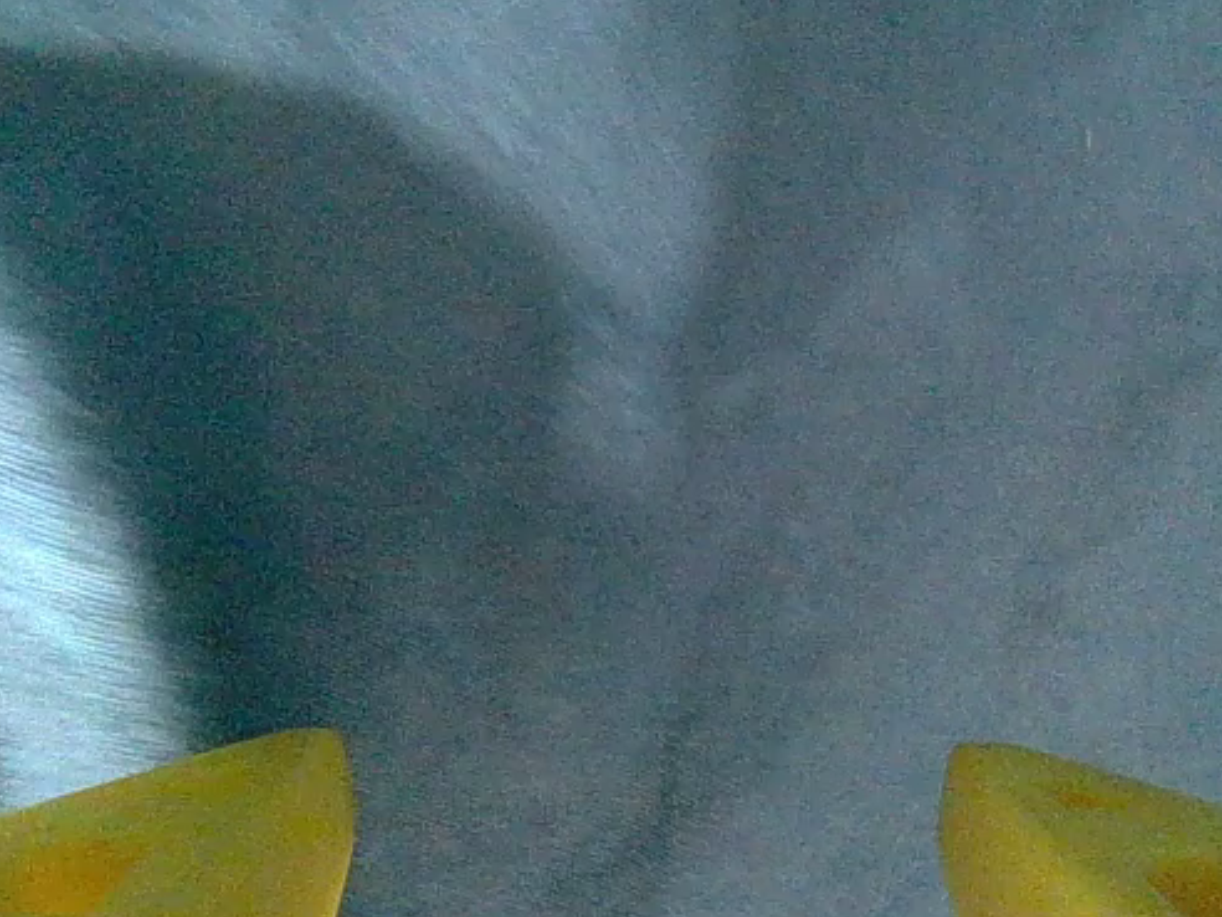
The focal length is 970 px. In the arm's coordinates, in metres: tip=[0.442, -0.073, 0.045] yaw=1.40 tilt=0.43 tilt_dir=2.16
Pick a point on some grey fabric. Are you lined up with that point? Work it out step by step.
Grey fabric: pixel (684, 334)
Spot straight below the gripper: (566, 661)
Offset right in the image ≈ 0.015 m
Offset up in the image ≈ 0.041 m
Image right, in the arm's axes = (cos(yaw), sin(yaw)) = (cos(1.40), sin(1.40)) = (0.170, 0.985)
Image up, in the arm's axes = (-sin(yaw), cos(yaw)) = (-0.985, 0.170)
Move = offset right * image right + offset up * image up = 0.015 * (0.170, 0.985) + 0.041 * (-0.985, 0.170) = (-0.038, 0.022) m
Goal = tip + move = (0.442, -0.073) + (-0.038, 0.022) = (0.404, -0.051) m
Length of the move = sqrt((-0.038)^2 + 0.022^2) = 0.044 m
Lined up (within 0.02 m)? 0.044 >= 0.02, so no
